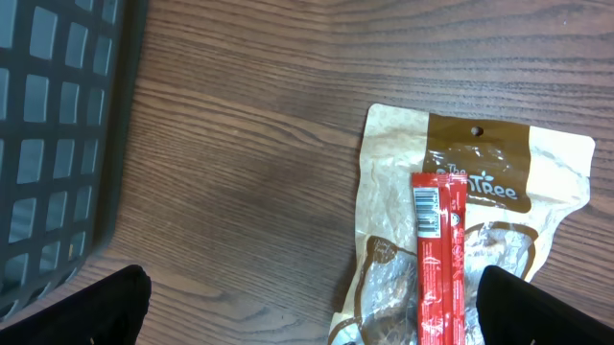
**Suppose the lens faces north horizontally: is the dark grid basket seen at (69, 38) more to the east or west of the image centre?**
west

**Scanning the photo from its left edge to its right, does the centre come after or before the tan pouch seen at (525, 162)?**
before

